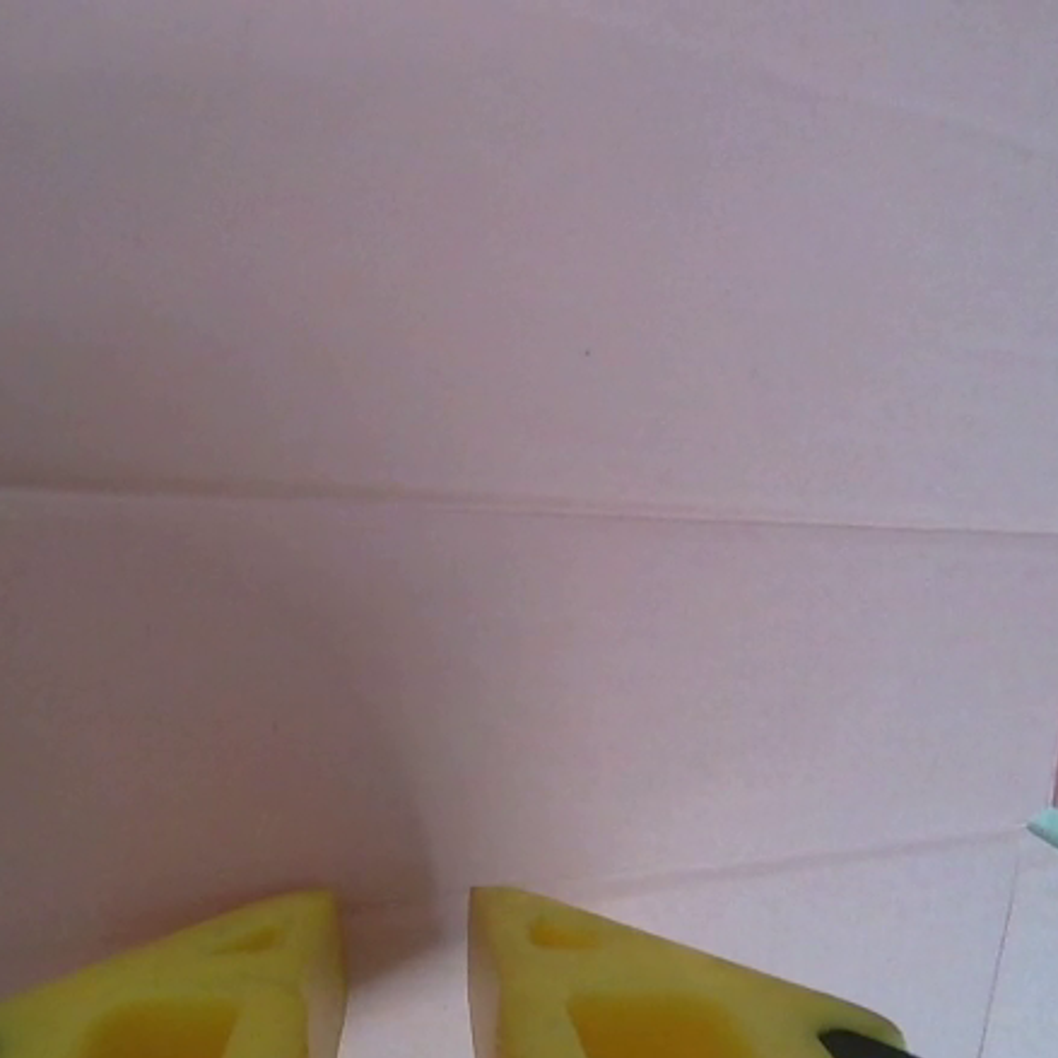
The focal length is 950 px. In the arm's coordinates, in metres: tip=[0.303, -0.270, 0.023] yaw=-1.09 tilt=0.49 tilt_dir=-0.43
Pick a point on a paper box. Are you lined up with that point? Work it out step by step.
Paper box: pixel (454, 362)
Spot straight below the gripper: (388, 926)
Offset right in the picture: about 0.005 m
Offset up in the picture: about 0.056 m
Picture right, in the arm's axes = (cos(yaw), sin(yaw)) = (cos(-1.09), sin(-1.09)) = (0.462, -0.887)
Picture up, in the arm's axes = (-sin(yaw), cos(yaw)) = (0.887, 0.462)
Move = offset right * picture right + offset up * picture up = 0.005 * (0.462, -0.887) + 0.056 * (0.887, 0.462) = (0.052, 0.021) m
Target = tip + move = (0.303, -0.270) + (0.052, 0.021) = (0.355, -0.249) m
Distance to move = sqrt(0.052^2 + 0.021^2) = 0.056 m
Lined up (within 0.02 m)? 0.056 >= 0.02, so no
